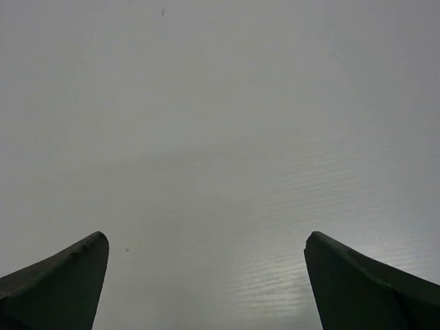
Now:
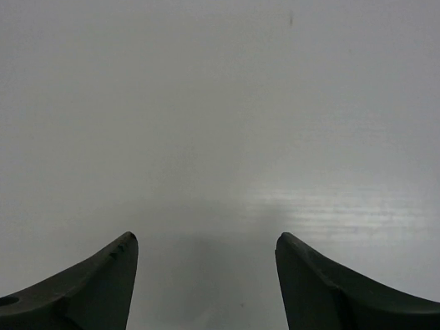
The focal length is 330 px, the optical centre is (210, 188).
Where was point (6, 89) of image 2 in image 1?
out of view
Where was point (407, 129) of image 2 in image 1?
[265, 63]
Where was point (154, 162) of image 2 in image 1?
[48, 136]
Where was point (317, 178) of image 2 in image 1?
[191, 118]
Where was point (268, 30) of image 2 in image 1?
[145, 19]
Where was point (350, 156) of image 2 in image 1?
[218, 95]
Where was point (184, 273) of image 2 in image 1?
[71, 229]
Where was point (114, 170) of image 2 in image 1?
[13, 151]
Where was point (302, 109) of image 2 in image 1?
[175, 68]
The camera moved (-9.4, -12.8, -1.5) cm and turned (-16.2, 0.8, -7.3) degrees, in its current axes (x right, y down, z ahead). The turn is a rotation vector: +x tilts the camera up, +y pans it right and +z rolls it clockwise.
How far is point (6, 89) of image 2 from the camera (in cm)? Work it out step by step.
In image 1: out of view, so can't triangulate
Depth: about 32.9 cm
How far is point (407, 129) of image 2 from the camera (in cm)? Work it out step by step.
In image 1: (265, 63)
Lens distortion: small
With the camera's turn undone = (265, 63) rotated by (16.2, -0.8, 7.3) degrees = (293, -49)
Disparity in y = -49 - 129 = -178 px
Pixels from centre = -49 - 188 = -237 px
Depth = (focal length * move down - pixels from centre * move ahead) / disparity = (330 * (-12.8) - (-237) * (-1.5)) / (-178) = (-4224 - 355.5) / (-178) = -4579.5 / (-178) = 25.7 cm
